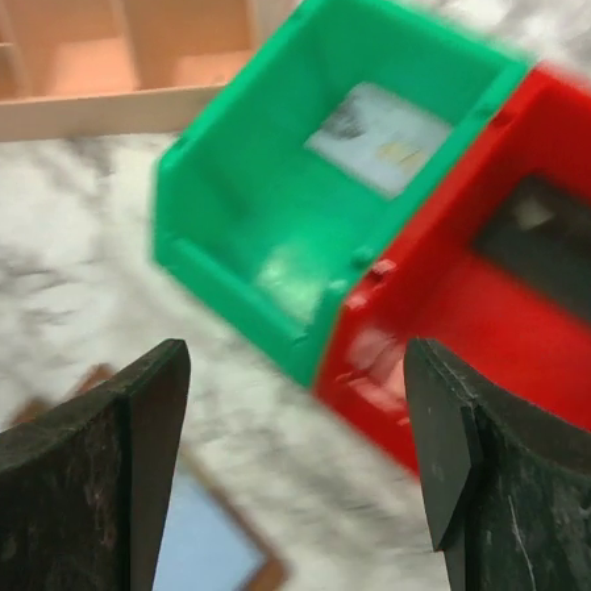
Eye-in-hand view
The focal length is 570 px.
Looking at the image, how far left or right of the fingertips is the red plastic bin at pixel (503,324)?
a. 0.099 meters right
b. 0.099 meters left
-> a
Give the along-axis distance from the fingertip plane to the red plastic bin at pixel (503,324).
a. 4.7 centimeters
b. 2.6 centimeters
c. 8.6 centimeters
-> c
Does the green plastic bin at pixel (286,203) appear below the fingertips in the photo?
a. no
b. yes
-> a
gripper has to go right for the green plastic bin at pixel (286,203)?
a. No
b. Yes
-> a
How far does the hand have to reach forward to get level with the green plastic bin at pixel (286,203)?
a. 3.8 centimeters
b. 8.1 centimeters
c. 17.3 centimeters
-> c
